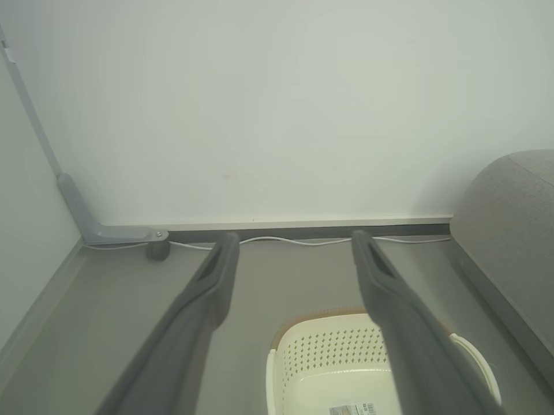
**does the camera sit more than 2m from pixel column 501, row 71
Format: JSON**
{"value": false}

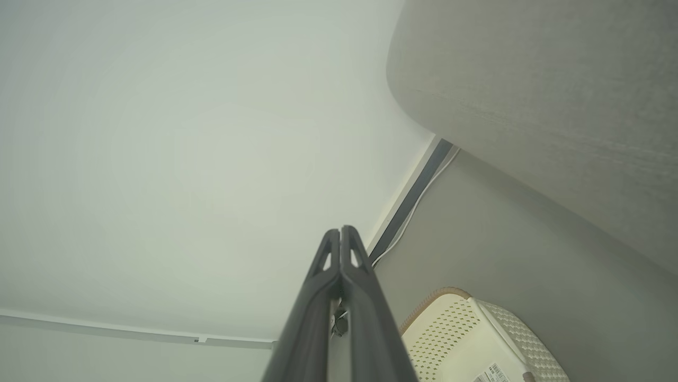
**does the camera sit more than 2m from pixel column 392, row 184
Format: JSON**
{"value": false}

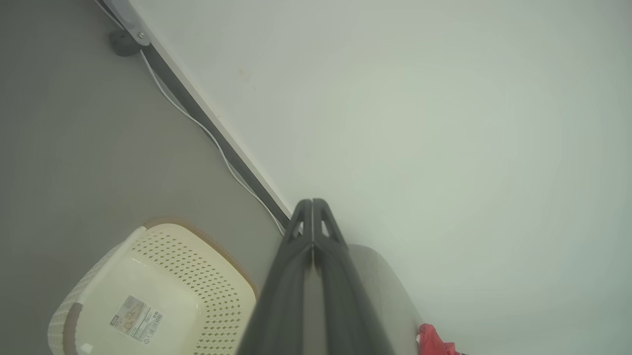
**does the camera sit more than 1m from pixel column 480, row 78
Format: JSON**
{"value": false}

